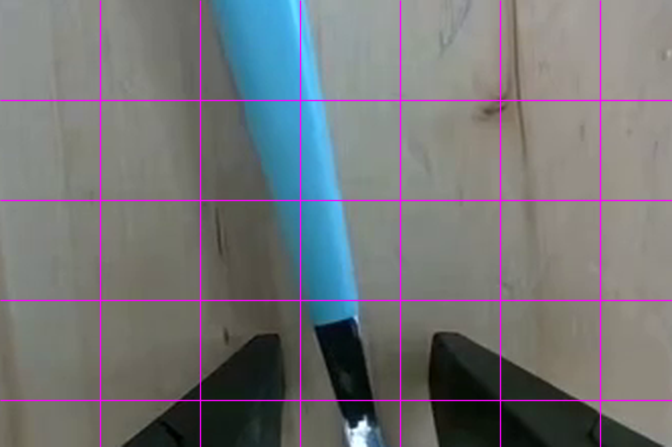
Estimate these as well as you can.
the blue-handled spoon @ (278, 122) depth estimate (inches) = 3.9
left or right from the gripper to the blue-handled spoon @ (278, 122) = left
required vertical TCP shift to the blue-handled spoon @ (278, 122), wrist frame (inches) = up by 1.6
